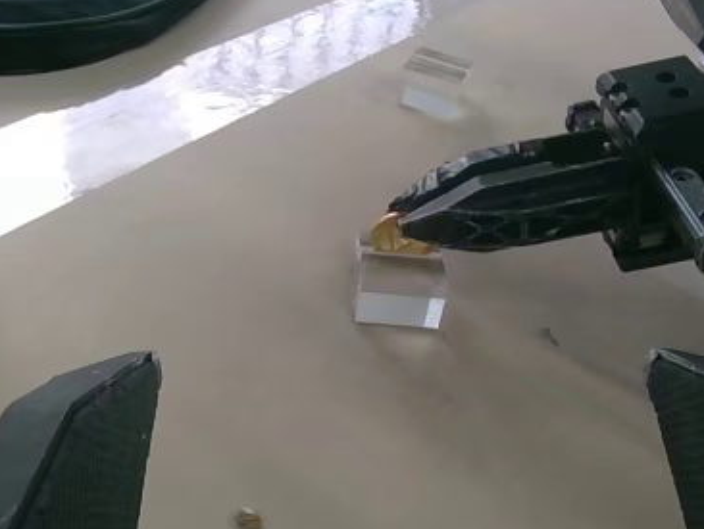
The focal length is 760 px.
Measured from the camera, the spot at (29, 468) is 6.5 centimeters away.
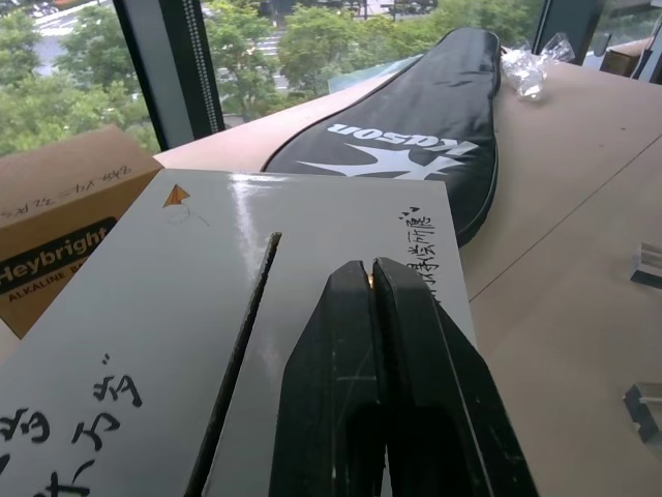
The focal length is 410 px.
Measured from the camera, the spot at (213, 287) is 12.4 centimeters away.
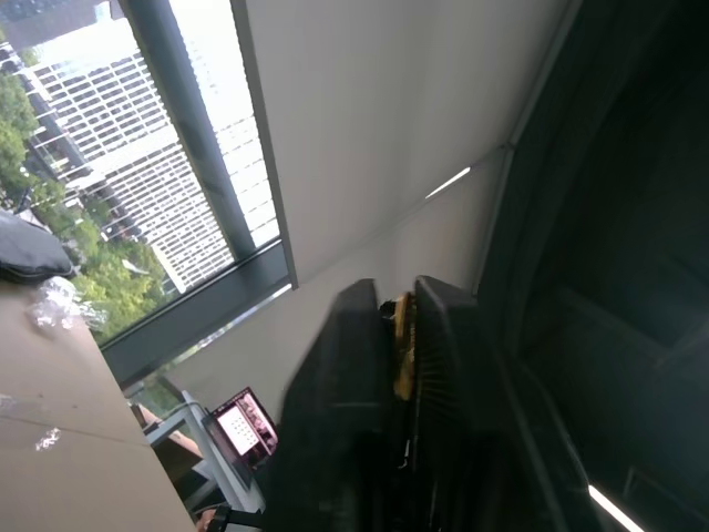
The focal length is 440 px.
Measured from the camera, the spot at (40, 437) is 42.2 centimeters away.
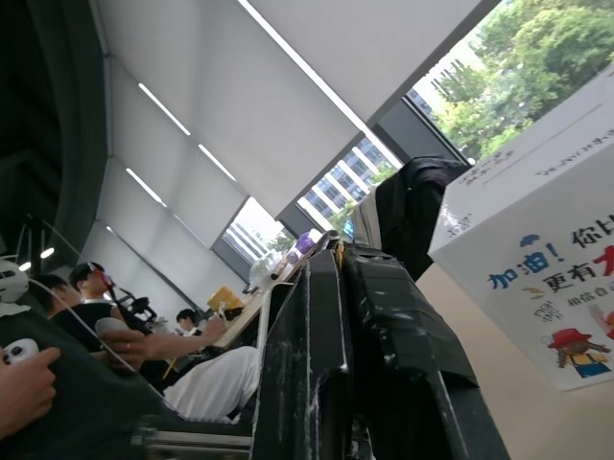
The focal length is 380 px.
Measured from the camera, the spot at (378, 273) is 7.3 centimeters away.
